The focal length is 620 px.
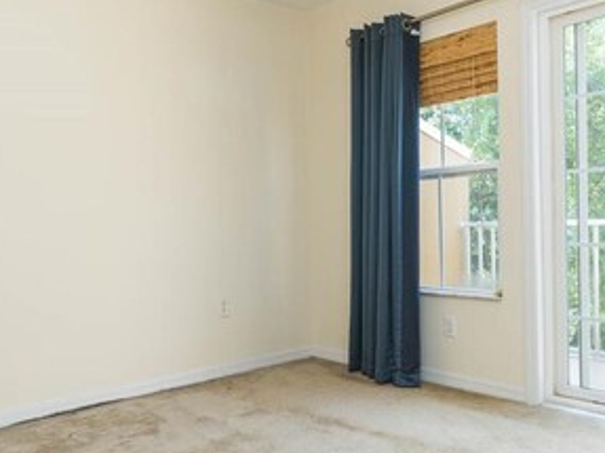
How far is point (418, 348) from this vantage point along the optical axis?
146 inches

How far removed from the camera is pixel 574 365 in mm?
3288

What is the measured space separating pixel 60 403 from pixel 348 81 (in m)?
2.69

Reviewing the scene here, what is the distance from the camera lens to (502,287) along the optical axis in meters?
3.42

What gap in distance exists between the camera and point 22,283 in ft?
10.4

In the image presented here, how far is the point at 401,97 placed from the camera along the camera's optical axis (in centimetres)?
371

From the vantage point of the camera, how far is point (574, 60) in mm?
3298

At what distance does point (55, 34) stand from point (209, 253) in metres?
1.55

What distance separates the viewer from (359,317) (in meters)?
3.96

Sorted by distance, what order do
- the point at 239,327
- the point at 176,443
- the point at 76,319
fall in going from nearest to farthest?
the point at 176,443
the point at 76,319
the point at 239,327

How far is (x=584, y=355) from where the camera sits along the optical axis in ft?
10.7

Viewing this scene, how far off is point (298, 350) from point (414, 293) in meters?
1.13

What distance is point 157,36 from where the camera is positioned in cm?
374

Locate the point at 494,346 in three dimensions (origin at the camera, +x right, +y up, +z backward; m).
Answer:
(1.06, -0.67, -3.46)

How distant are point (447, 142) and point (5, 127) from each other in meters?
2.48

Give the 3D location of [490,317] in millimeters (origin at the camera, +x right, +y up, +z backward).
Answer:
(1046, -509, -3486)

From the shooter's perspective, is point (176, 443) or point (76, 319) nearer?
point (176, 443)

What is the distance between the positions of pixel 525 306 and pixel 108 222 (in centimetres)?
234

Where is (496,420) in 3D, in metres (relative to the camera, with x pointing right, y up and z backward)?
(0.94, -0.95, -3.02)

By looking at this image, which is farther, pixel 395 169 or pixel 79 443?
pixel 395 169

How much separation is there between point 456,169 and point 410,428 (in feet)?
5.17

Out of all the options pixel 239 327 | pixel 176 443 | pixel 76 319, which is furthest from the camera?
pixel 239 327
